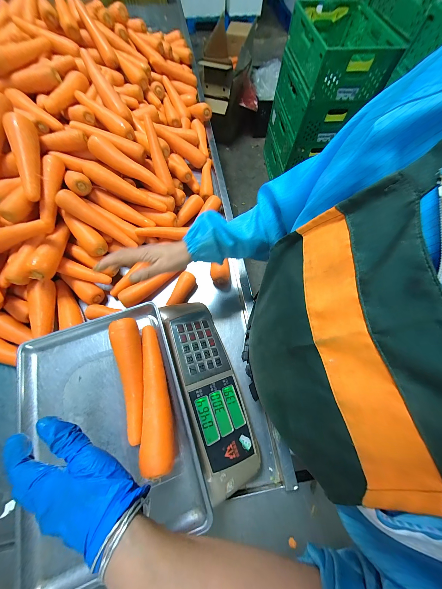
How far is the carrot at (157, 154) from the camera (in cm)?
54.9
